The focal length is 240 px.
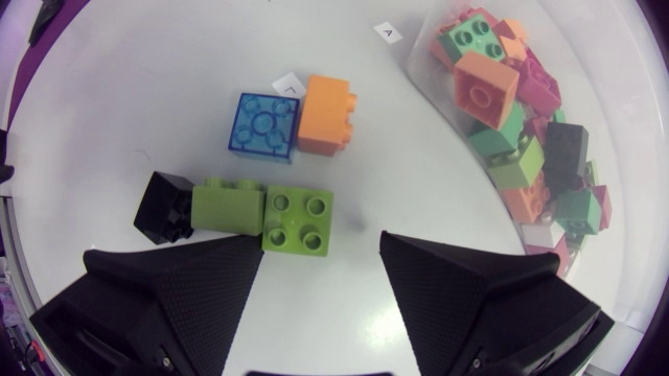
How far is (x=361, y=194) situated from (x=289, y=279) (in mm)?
62

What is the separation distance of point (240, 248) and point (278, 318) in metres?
0.065

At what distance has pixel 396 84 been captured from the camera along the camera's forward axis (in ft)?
0.460

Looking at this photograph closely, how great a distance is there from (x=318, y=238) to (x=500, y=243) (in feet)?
0.445

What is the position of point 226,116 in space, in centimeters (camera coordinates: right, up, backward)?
(-5.9, 3.5, -13.0)

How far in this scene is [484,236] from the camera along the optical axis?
5.27 inches

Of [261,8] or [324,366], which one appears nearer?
[324,366]

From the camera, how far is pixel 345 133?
0.342 ft

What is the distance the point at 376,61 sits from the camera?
0.141 m

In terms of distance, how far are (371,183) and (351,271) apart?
0.051m

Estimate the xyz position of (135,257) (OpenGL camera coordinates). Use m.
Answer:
(-0.051, -0.022, -0.046)

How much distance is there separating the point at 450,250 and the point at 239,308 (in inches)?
3.33

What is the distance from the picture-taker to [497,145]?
108 mm

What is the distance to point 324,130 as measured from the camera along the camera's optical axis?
0.333 feet

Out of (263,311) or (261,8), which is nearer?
(263,311)

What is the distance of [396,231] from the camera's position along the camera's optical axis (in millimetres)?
130

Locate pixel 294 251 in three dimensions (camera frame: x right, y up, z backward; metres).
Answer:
(-0.014, -0.035, -0.106)

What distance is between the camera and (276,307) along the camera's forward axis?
0.395 feet

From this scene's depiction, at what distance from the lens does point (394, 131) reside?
13.6 cm

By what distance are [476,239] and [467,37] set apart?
0.125 metres
